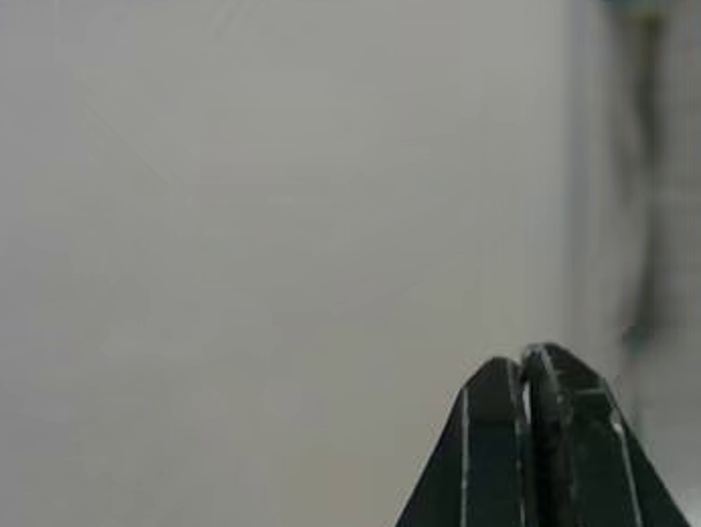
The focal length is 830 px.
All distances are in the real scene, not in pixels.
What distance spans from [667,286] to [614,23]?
0.425m

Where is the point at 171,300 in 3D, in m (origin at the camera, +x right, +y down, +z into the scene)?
(-0.102, 0.022, 0.498)

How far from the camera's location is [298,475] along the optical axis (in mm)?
392

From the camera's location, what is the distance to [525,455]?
0.267 ft

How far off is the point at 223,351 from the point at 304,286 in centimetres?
5.6

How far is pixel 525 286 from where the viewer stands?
43.1 centimetres

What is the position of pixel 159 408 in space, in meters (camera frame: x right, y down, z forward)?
(-0.098, 0.076, 0.449)

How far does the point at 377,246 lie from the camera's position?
0.472 meters

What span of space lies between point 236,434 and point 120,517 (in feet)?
0.213

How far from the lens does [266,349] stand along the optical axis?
1.472 ft

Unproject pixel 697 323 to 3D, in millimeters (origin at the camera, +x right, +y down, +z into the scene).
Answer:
(385, 66, 883)

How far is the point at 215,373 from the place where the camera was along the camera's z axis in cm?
45.0

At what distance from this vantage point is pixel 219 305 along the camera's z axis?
482 mm

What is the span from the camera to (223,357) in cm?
45.6

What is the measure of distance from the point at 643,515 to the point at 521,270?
1.222ft

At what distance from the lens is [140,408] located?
45.3cm
